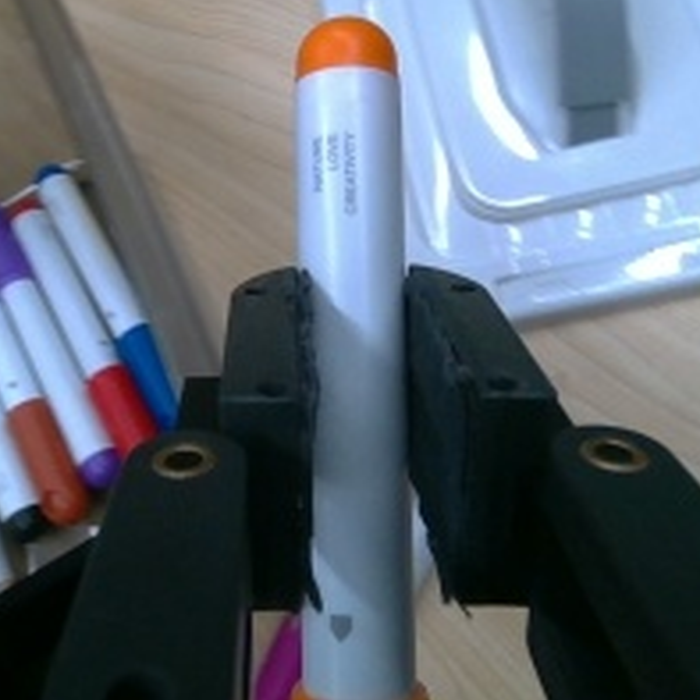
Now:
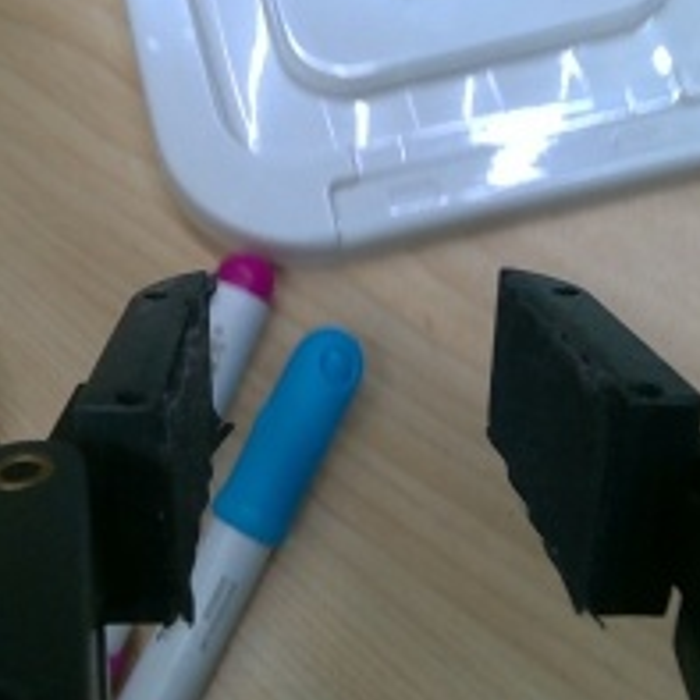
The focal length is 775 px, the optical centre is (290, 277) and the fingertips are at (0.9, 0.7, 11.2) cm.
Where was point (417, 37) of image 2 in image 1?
[554, 181]
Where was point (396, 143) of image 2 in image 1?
[540, 253]
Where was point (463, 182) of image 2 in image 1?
[586, 281]
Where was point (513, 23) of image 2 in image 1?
[624, 172]
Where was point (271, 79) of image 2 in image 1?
[452, 208]
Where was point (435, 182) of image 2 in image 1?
[566, 281]
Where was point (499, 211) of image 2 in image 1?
[612, 301]
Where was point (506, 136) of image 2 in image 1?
[617, 250]
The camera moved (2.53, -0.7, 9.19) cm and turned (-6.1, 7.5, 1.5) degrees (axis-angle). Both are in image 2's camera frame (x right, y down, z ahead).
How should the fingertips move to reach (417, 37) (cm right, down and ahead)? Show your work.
In image 1: (554, 181)
Lens distortion: small
Without the rotation = (554, 181) rotated by (6.1, -7.5, -1.5) degrees = (445, 95)
Shift in y = 95 - 37 = 58 px
Pixels from centre = 95 - 277 = -182 px
Depth = (focal length × move down - pixels from centre × move ahead) / shift = (775 × (-0.7) - (-182) × 9.19) / 58 = (-542.5 - (-1672.58)) / 58 = 1130.08 / 58 = 19.5 cm
Right of the camera = (x - centre x) × depth / focal length = (417 - 290) × 19.5 / 775 = 3.2 cm
Down from the camera = (y - centre y) × depth / focal length = (37 - 277) × 19.5 / 775 = -6.0 cm
From the fingertips = (right, down, depth) - fingertips = (3.2, -6.0, 19.5) - (0.9, 0.7, 11.2) = (2.3, -6.7, 8.3) cm
Between the fingers? no
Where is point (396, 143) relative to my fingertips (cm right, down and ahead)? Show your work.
In image 1: (540, 253)
Lens distortion: small
Without the rotation = (540, 253) rotated by (6.1, -7.5, -1.5) degrees = (432, 167)
Shift in x = 432 - 396 = 36 px
Pixels from centre = 432 - 290 = 142 px
Depth = (focal length × move right - pixels from centre × move ahead) / shift = (775 × 2.53 - 142 × 9.19) / 36 = (1960.75 - 1304.98) / 36 = 655.77 / 36 = 18.2 cm
Right of the camera = (x - centre x) × depth / focal length = (396 - 290) × 18.2 / 775 = 2.5 cm
Down from the camera = (y - centre y) × depth / focal length = (143 - 277) × 18.2 / 775 = -3.1 cm
From the fingertips = (right, down, depth) - fingertips = (2.5, -3.1, 18.2) - (0.9, 0.7, 11.2) = (1.6, -3.8, 7.0) cm
Between the fingers? no
